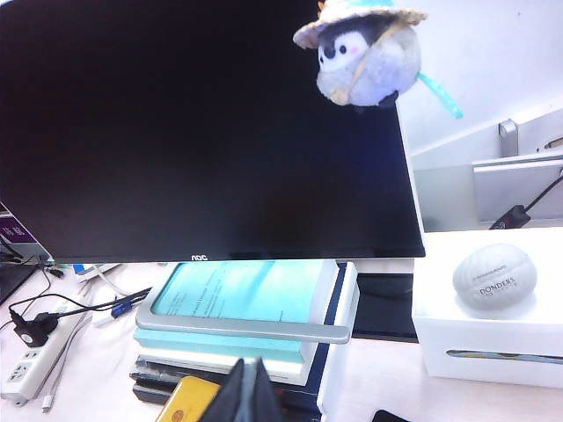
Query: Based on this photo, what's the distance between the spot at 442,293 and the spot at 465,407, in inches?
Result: I get 5.4 inches.
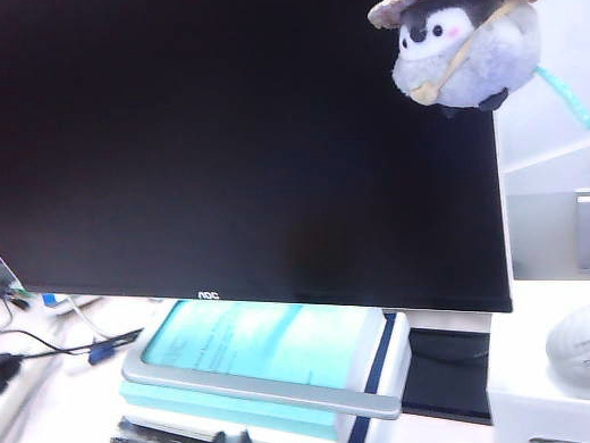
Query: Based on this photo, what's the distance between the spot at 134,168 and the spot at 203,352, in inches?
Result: I get 9.5 inches.
